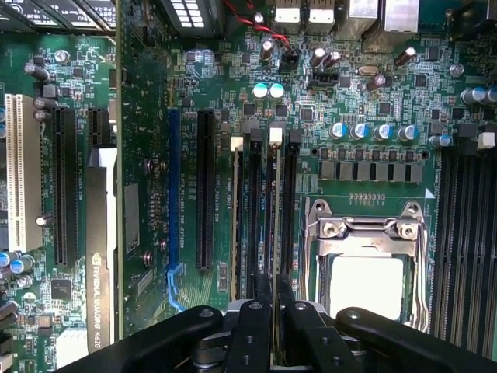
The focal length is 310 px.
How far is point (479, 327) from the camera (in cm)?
18.6
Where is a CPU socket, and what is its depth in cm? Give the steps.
Position in the image: (364, 261)
Opposite edges: (317, 263), (426, 266)
Apparent span = √((426 - 317)² + (266 - 263)²) = 109 px
True span ≈ 6.6 cm
Distance = focal length · true span / apparent span = 310 · 6.6 / 109 = 18.8 cm
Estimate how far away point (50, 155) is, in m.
0.178
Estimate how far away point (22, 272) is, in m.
0.182
